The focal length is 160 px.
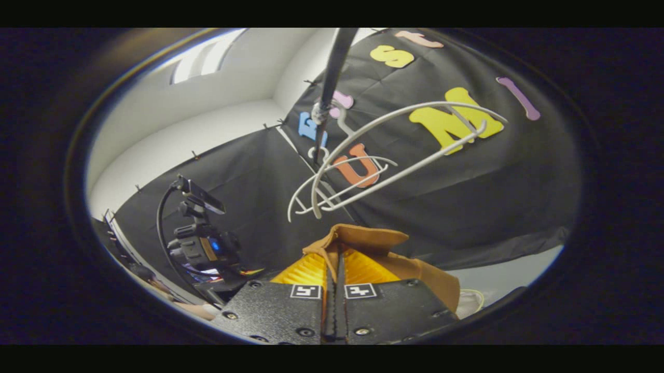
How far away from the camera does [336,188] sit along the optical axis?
1172 millimetres

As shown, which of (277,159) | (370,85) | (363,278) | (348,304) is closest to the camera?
(348,304)

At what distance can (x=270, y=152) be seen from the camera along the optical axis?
3.493 ft

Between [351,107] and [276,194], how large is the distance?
901mm

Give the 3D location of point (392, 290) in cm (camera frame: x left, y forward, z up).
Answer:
(-3.3, 6.5, -5.6)

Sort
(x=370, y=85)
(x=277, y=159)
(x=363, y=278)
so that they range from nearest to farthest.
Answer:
(x=363, y=278) < (x=370, y=85) < (x=277, y=159)

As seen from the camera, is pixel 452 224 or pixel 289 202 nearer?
pixel 452 224

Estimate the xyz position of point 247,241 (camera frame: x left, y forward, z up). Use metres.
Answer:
(0.767, 1.217, -0.433)

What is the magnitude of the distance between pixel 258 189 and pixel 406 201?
45.05 inches

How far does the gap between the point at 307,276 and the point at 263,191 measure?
4.230 feet

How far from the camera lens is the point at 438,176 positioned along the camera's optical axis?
0.656 metres

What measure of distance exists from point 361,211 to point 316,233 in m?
0.437

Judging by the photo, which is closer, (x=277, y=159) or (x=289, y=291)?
(x=289, y=291)

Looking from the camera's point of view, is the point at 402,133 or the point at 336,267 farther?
the point at 402,133

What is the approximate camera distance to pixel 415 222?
2.768 ft

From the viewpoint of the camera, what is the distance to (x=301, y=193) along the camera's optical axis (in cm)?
108.6

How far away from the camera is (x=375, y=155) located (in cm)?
80.0

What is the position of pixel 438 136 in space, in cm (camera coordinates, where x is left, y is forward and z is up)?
(-46.6, 50.8, 31.3)

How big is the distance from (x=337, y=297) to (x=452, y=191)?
2.827 ft

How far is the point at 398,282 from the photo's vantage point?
72 mm

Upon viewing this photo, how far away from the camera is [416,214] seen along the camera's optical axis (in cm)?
81.7

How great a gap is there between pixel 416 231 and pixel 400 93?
34.96 inches

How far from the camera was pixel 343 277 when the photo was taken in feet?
0.301
